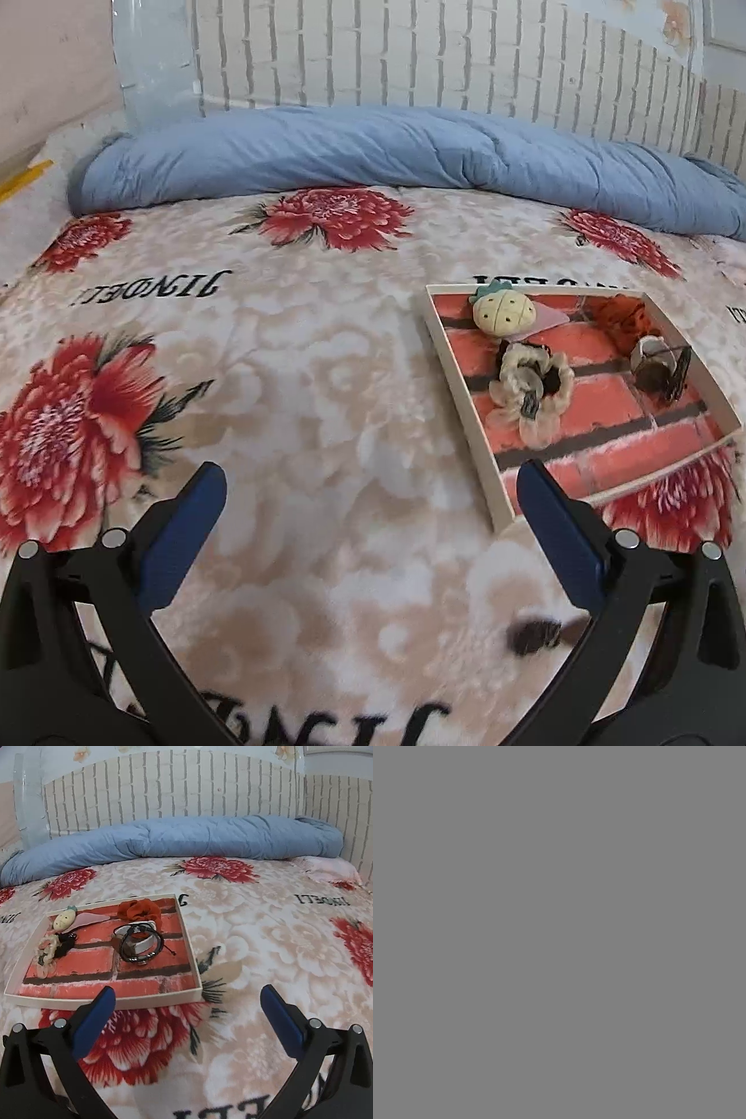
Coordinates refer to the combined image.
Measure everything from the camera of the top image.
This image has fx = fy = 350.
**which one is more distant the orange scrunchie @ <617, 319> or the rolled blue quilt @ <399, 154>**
rolled blue quilt

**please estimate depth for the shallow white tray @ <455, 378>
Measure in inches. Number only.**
10.7

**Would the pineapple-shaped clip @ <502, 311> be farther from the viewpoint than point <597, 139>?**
Nope

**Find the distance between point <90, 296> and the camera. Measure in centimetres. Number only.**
39.9

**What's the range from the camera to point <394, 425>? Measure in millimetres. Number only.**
268

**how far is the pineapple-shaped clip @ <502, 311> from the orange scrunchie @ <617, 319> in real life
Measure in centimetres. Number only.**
15.9

